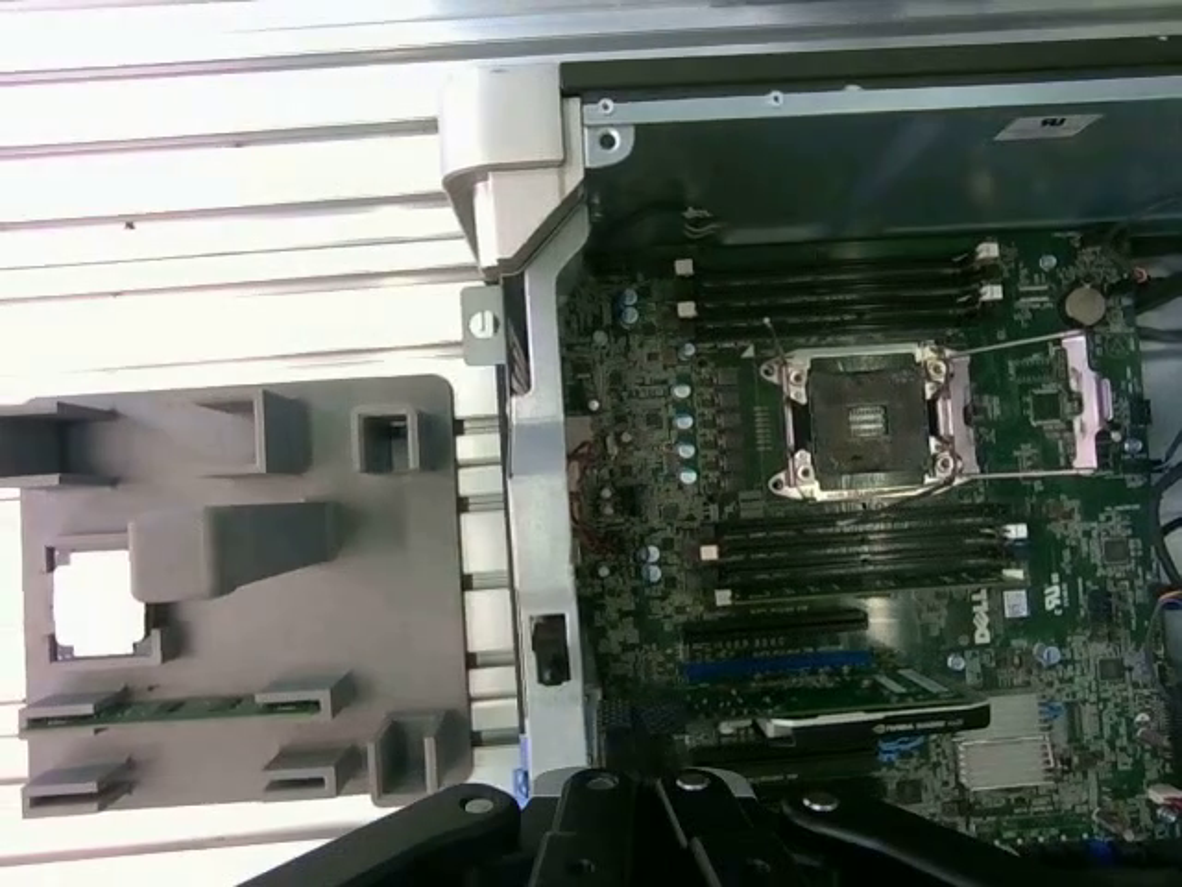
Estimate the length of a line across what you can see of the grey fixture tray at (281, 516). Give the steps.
Actual size ≈ 20.3 cm
Edges: (223, 389), (246, 798)
Size in pixels = √((246 − 223)² + (798 − 389)²) = 410 px
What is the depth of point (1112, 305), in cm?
36.7
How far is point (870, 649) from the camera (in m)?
0.357
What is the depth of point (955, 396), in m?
0.353
